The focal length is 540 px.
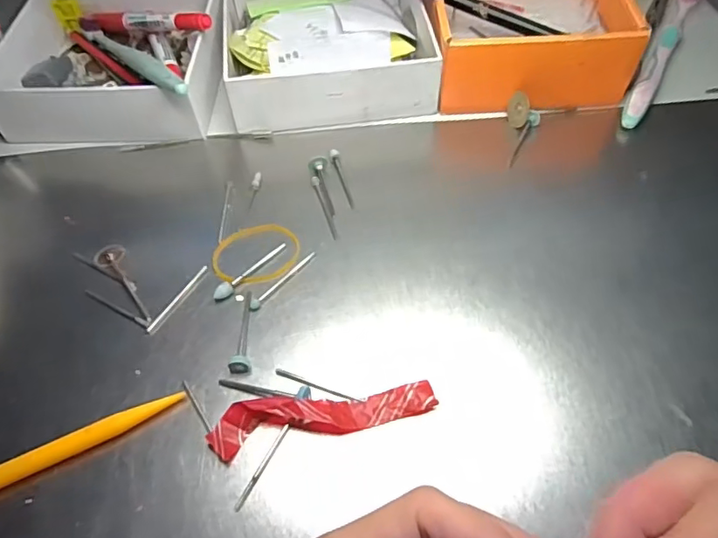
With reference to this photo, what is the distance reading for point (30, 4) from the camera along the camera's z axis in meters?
0.385

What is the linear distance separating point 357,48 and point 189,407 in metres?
0.228

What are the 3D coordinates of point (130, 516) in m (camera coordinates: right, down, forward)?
(-0.092, 0.100, 0.220)

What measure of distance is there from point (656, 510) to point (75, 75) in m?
0.421

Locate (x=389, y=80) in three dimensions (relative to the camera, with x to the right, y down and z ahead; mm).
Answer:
(19, -116, 334)

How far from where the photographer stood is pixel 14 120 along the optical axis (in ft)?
1.138

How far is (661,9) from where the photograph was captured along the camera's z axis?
40.6cm

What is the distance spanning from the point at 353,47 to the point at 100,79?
0.612ft

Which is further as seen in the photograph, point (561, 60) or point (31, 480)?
point (561, 60)

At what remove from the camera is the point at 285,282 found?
0.916 ft

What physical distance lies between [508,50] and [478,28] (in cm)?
4.2

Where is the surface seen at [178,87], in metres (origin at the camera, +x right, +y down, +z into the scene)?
(-0.098, -0.099, 0.296)

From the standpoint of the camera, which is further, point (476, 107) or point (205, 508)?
point (476, 107)

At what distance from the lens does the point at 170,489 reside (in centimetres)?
22.4

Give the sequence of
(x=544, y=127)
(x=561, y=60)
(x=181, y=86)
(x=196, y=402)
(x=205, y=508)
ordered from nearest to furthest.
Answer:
1. (x=205, y=508)
2. (x=196, y=402)
3. (x=181, y=86)
4. (x=561, y=60)
5. (x=544, y=127)

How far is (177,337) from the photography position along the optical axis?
264 millimetres

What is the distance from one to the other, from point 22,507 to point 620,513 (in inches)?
8.91

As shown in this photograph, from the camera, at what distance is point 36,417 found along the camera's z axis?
0.352 metres

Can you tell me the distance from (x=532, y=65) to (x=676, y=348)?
221mm

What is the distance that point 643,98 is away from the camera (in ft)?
1.103

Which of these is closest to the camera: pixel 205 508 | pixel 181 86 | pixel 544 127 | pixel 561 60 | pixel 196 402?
pixel 205 508

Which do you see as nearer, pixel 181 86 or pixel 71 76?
pixel 181 86

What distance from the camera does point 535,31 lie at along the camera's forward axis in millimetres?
339
